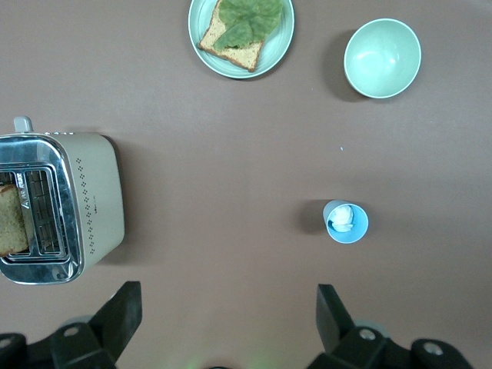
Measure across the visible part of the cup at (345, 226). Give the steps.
Real size: about 8.2 cm
Endpoints: (345, 201), (345, 243)
Apparent size = 243 - 201 = 42 px
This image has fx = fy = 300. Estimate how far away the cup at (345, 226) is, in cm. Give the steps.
Depth = focal length * real size / apparent size = 300 * 8.2 / 42 = 58.6 cm
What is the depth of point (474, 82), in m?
0.578
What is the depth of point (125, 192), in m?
0.647
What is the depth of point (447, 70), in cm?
57.6
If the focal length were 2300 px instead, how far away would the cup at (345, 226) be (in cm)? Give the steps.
Depth = focal length * real size / apparent size = 2300 * 8.2 / 42 = 449.0 cm
